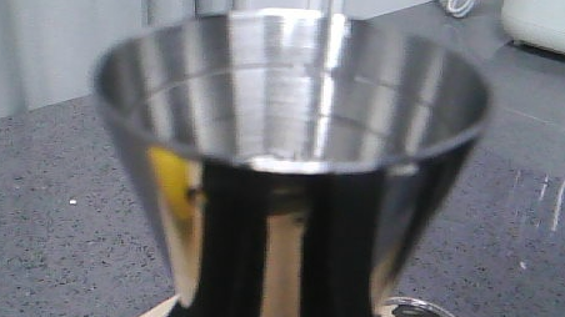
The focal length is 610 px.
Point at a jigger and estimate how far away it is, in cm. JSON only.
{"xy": [294, 142], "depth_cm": 11.6}
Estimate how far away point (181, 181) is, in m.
0.064
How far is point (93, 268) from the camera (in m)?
0.406
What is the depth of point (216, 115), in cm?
11.1
